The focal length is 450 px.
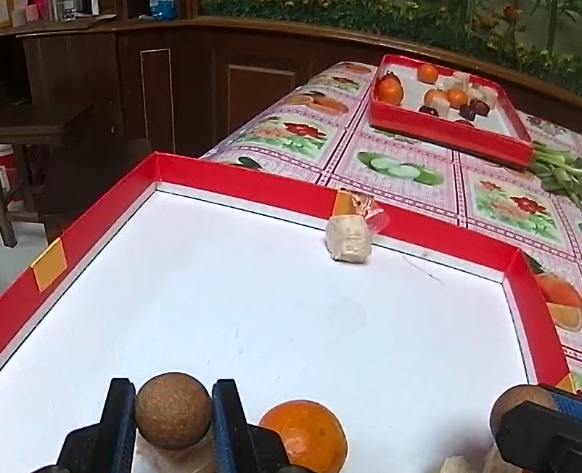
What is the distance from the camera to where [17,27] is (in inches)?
53.20

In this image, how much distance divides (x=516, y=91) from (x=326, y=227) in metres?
1.263

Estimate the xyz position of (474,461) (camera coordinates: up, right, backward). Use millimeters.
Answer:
(-93, 87, -169)

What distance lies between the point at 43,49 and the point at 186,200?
4.763 feet

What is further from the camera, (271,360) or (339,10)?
(339,10)

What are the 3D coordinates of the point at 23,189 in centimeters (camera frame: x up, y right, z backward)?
(20.0, -101.8, -150.7)

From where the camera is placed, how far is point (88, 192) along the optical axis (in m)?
0.852

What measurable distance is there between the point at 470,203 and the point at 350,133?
155 mm

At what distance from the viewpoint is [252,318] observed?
0.714 feet

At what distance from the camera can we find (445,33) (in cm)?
128.8

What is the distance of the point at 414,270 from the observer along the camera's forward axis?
279mm

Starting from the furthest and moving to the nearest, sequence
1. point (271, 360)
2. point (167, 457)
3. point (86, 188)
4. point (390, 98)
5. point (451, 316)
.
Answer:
point (86, 188) → point (390, 98) → point (451, 316) → point (271, 360) → point (167, 457)

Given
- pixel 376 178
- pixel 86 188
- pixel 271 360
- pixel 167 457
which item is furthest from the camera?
pixel 86 188

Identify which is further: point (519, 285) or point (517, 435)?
point (519, 285)

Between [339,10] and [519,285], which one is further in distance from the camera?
[339,10]

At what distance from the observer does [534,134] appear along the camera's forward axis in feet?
2.005

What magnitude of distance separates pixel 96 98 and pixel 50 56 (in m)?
0.246

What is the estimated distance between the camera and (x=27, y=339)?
0.579 ft

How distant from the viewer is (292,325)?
21.9 cm

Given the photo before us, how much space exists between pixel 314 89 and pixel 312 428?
517mm

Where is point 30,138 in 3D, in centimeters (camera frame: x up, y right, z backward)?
(32.0, -77.6, -118.0)

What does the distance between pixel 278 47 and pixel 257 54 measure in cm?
7.3

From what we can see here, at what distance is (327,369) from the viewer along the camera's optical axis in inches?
7.86
